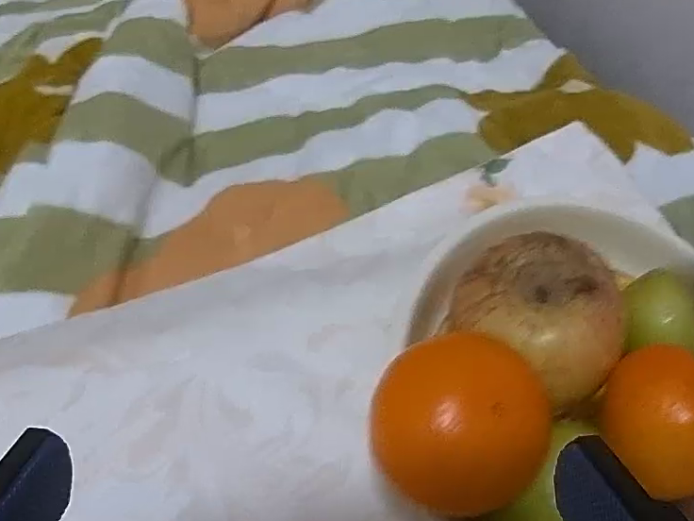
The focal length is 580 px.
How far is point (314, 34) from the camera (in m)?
0.694
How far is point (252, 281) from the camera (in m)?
0.284
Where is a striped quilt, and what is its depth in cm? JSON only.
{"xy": [34, 125], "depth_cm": 52.8}
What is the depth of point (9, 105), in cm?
53.4
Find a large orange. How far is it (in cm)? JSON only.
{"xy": [458, 406], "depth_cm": 15.4}
